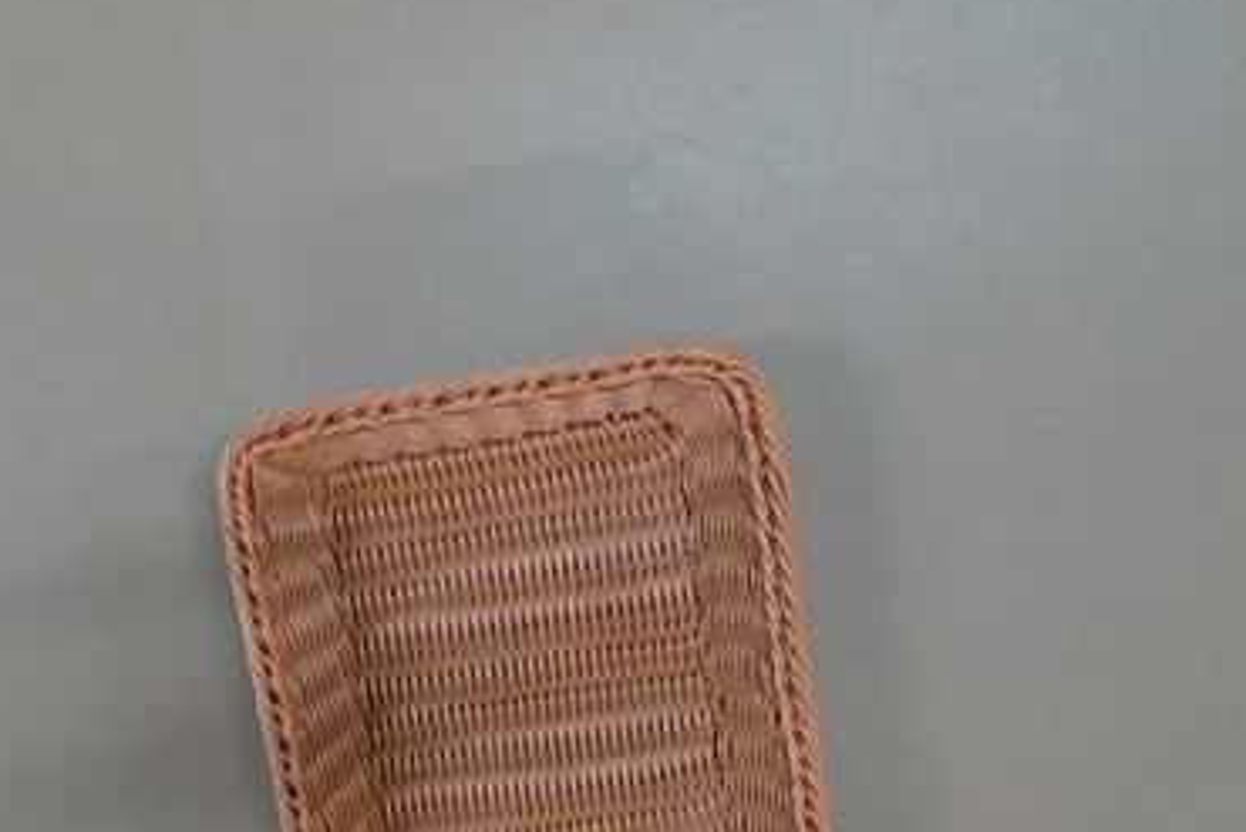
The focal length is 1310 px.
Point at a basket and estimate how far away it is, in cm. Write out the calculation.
Pixel: (516, 584)
Endpoints: (277, 781), (809, 692)
Span in the image = sqrt((809 - 277)^2 + (781 - 692)^2) = 539 px
Actual span ≈ 24.3 cm
Depth = focal length * actual span / span in the image = 1310 * 24.3 / 539 = 59.1 cm
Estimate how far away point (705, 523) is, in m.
0.61
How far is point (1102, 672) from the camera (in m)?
0.62
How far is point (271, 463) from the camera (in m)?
0.59
